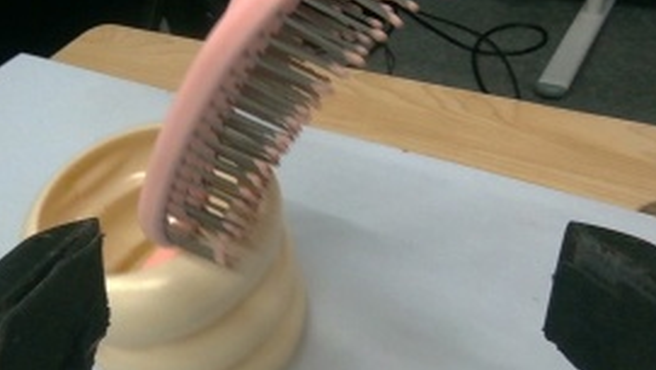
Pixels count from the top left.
Taking the pink brush located at 294,64 as the reference, the spot at 117,83 is farther away by 12.1 inches.
The spot at 204,279 appears at a camera distance of 6.5 inches.
The camera is separated from the spot at 492,131 by 14.5 inches.
